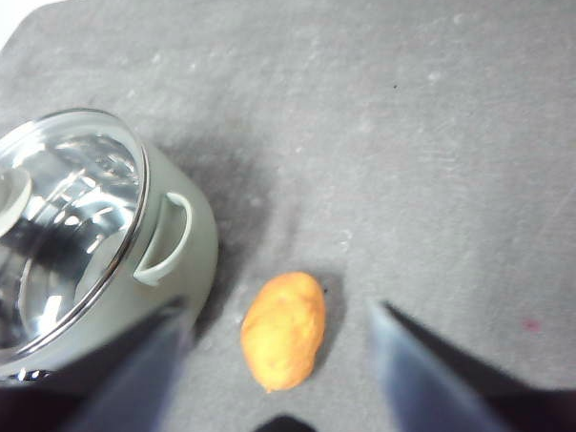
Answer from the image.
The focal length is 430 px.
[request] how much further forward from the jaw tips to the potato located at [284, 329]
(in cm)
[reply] 16 cm
